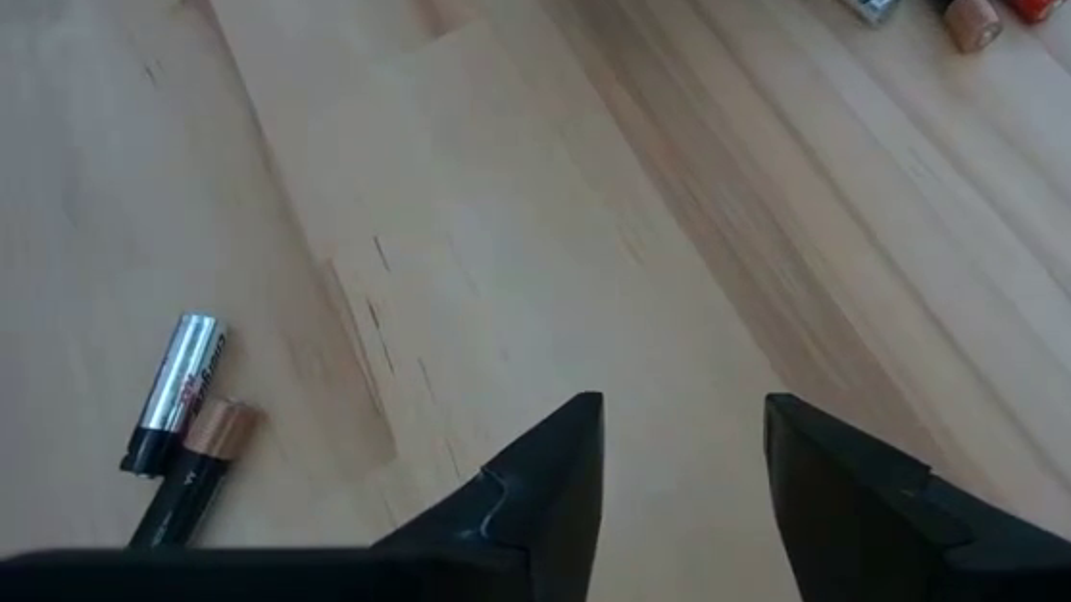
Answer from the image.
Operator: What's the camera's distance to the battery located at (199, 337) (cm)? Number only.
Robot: 19.1
